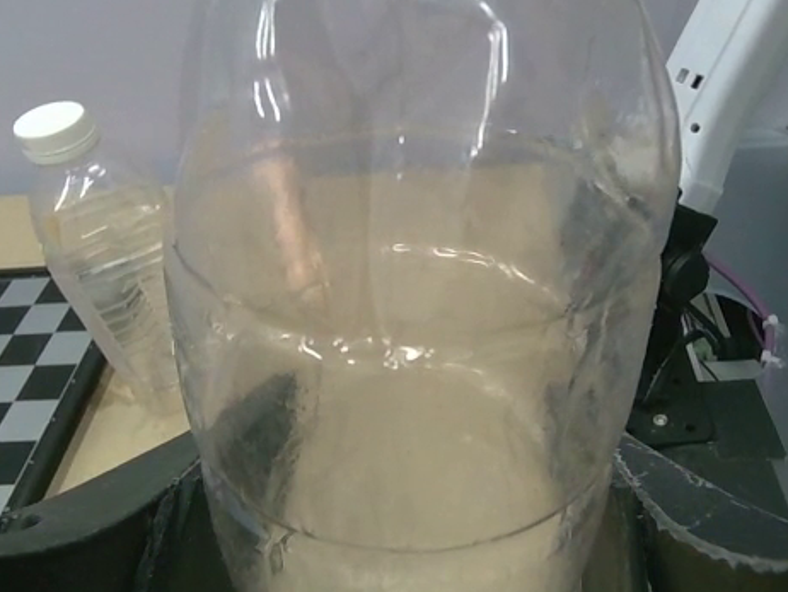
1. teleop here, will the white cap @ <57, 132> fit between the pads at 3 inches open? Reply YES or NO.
YES
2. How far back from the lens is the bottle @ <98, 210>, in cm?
38.4 centimetres
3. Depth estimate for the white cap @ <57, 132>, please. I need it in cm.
36.1 centimetres
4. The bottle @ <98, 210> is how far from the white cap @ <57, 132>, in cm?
4.7 centimetres
